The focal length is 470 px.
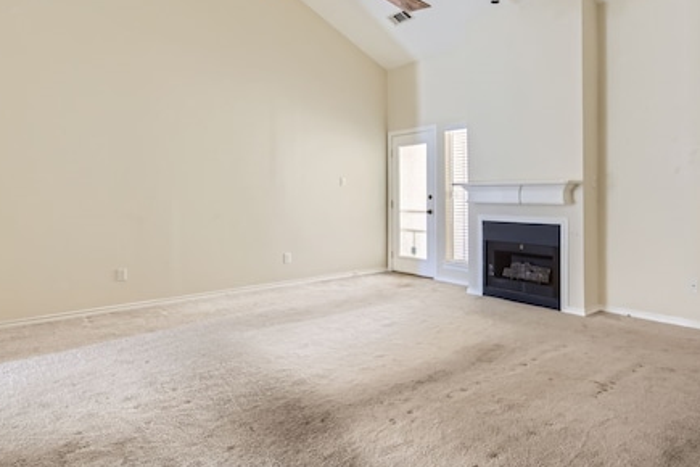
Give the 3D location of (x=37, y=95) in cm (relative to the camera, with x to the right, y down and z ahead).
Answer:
(-265, -118, 396)

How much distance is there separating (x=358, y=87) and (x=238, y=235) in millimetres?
2571

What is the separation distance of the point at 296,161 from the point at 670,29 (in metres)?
3.95

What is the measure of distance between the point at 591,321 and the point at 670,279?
753mm

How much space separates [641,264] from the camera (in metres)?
4.11

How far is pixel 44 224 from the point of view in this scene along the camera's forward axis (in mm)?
4083

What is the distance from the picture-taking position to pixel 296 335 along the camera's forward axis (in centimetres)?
370

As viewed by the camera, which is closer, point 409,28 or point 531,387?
point 531,387

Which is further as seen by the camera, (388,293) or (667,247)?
(388,293)

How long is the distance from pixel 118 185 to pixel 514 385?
12.4 feet

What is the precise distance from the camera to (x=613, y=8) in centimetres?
411

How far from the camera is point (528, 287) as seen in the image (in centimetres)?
463

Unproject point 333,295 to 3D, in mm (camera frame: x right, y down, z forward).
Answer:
(-166, 648, 5110)

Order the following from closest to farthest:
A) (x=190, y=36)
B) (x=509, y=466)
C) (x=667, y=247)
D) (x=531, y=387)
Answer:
(x=509, y=466) → (x=531, y=387) → (x=667, y=247) → (x=190, y=36)

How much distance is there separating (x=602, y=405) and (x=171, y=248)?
3.95m

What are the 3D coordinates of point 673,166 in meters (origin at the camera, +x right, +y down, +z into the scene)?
(2.74, -0.57, 3.85)

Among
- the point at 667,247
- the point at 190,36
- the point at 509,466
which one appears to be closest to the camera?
the point at 509,466

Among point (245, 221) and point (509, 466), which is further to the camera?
point (245, 221)

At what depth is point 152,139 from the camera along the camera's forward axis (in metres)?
4.57

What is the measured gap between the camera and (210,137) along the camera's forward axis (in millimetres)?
4953

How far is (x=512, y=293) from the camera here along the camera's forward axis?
477 cm

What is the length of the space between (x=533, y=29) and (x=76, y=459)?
479 centimetres

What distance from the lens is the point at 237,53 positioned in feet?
16.7
